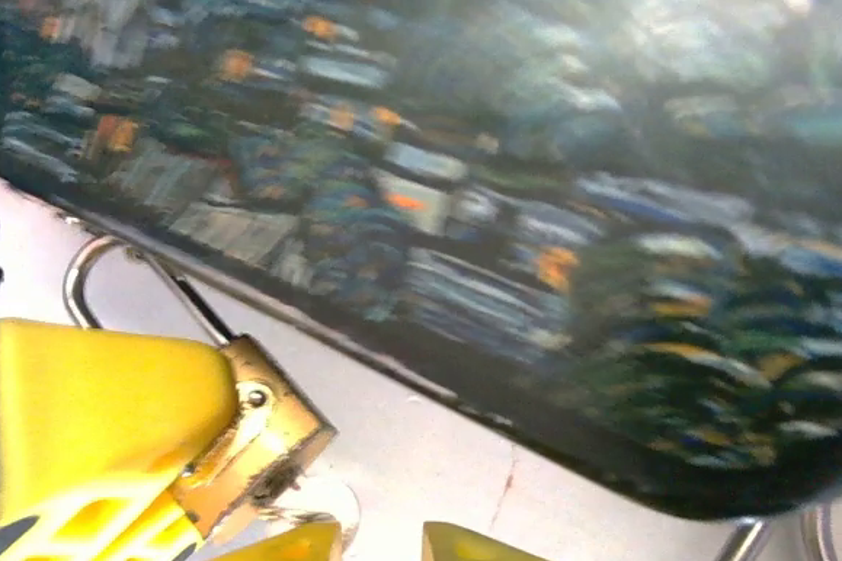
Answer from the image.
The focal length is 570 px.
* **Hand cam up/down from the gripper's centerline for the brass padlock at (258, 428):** Up.
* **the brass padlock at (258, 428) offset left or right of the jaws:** 2.2cm left.
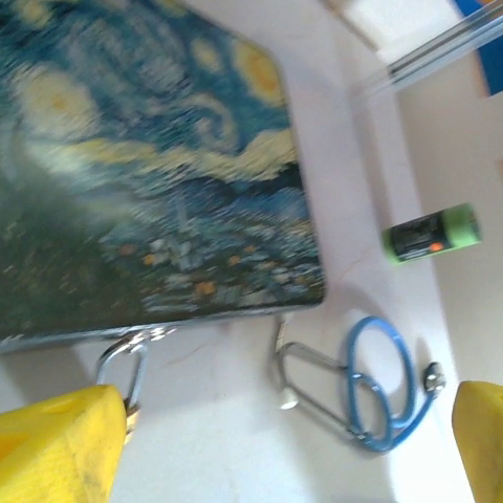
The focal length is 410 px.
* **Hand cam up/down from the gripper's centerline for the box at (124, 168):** Up.
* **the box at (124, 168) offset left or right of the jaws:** 6.9cm left.
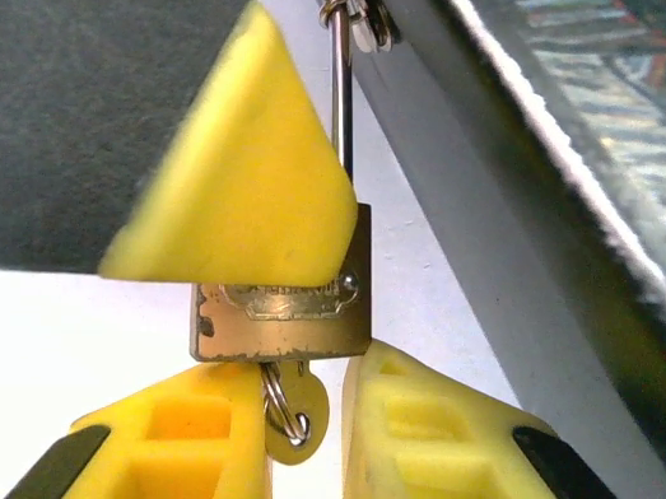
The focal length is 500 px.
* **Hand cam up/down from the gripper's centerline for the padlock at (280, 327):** Up.
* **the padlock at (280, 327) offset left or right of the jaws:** 0.5cm left.
